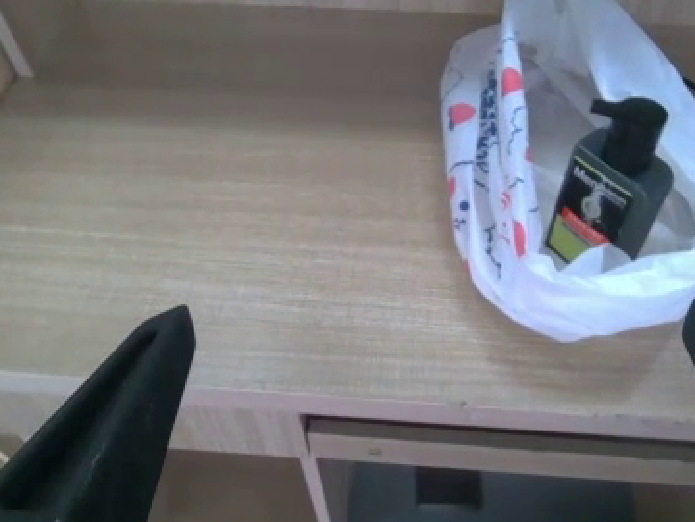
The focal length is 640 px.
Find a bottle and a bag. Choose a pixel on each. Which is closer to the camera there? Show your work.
Bottle: at (618, 178), depth ≈ 38.5 cm
Bag: at (566, 52), depth ≈ 52.7 cm
Depths: 38.5 < 52.7
Answer: bottle
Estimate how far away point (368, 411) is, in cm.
41.2
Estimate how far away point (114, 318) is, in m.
0.435
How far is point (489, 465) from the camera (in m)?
0.516
